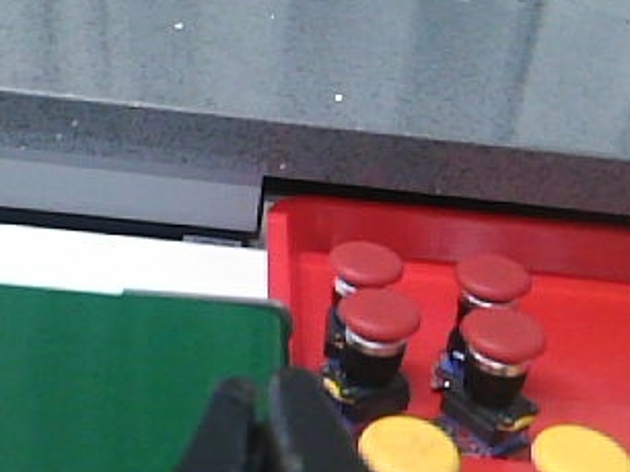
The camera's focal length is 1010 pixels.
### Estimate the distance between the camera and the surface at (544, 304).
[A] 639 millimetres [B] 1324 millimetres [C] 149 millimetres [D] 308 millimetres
[A] 639 millimetres

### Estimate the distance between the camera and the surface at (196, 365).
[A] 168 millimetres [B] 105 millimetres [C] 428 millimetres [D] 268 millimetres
[C] 428 millimetres

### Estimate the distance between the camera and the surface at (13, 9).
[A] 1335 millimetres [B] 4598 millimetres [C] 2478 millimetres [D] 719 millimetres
[D] 719 millimetres

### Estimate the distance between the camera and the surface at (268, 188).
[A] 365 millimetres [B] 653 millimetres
[B] 653 millimetres

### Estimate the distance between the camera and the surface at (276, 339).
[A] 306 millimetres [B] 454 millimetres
[B] 454 millimetres

